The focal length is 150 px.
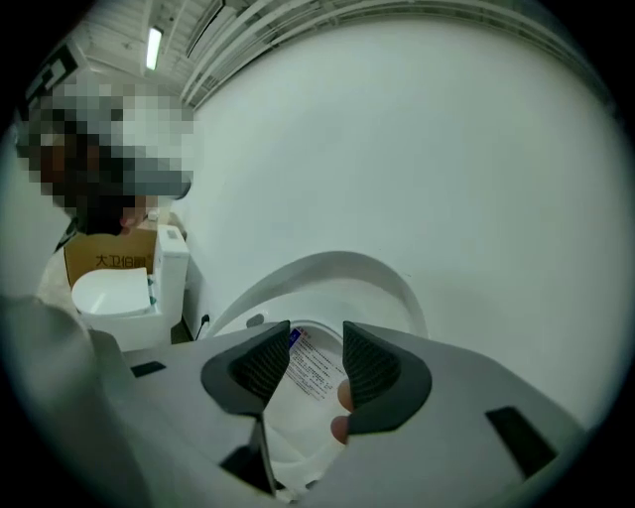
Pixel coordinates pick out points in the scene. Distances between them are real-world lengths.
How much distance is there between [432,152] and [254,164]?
55.2 cm

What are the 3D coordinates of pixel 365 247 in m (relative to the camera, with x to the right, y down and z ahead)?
(0.093, -0.004, 0.276)

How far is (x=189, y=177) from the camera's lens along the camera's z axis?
100.2 centimetres

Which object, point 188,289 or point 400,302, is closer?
point 400,302

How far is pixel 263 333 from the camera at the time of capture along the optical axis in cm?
8.4

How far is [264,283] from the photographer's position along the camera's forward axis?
267mm

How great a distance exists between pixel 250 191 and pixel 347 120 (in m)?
0.380

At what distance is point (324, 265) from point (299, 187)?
22.9 cm

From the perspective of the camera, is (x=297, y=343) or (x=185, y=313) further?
(x=185, y=313)

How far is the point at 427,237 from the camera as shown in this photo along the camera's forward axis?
0.740 feet

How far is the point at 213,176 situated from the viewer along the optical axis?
0.690m

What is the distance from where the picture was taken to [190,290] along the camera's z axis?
0.729 meters

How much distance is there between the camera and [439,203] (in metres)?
0.218

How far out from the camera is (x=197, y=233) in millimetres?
712

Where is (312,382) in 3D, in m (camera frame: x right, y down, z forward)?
(-0.008, 0.246, 0.223)

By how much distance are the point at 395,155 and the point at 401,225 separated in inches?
6.05

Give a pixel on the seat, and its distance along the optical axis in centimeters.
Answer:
(337, 270), 25.7 centimeters

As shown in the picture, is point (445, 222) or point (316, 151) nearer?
point (445, 222)
